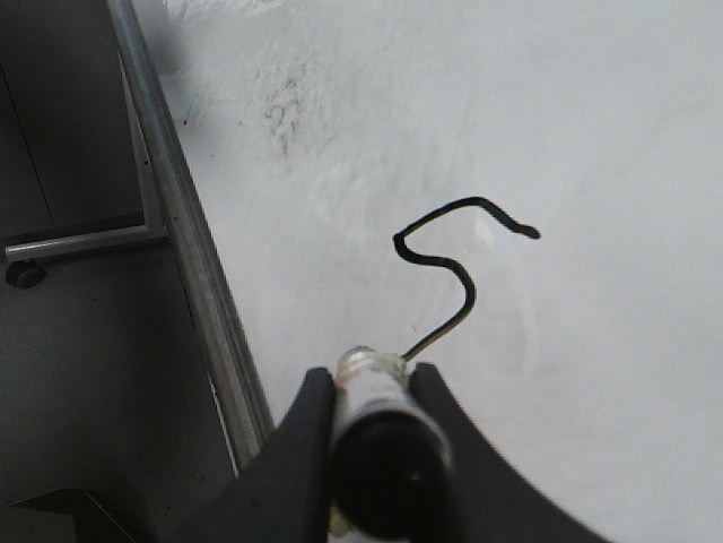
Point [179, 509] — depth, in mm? I'd say 969 mm.
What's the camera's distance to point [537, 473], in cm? The depth is 18 cm.
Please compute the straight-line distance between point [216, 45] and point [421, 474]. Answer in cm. My estimate is 30 cm.
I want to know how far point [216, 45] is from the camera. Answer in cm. It's about 32 cm away.
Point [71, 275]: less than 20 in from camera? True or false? False
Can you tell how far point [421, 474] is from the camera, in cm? 7 cm.
